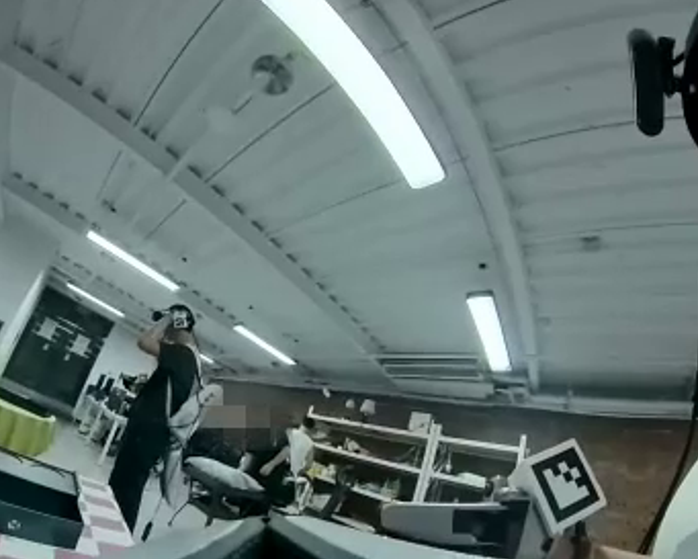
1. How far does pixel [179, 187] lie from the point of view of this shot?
7.5 feet
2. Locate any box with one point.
[19, 494]
